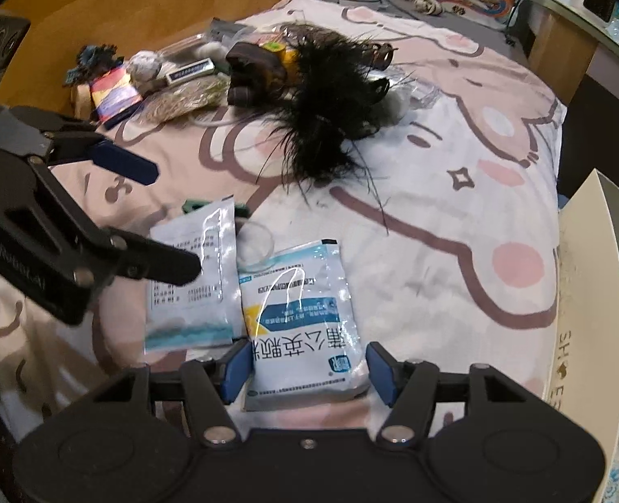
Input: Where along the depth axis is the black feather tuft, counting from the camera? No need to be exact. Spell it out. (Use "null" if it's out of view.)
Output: two hundred fifteen millimetres
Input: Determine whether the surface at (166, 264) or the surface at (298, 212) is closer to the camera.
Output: the surface at (166, 264)
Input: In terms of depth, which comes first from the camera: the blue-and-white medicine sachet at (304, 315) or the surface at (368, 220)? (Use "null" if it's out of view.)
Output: the blue-and-white medicine sachet at (304, 315)
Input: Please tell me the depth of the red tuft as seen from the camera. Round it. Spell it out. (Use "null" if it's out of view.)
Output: null
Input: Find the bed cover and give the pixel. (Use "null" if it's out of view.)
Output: (446, 233)
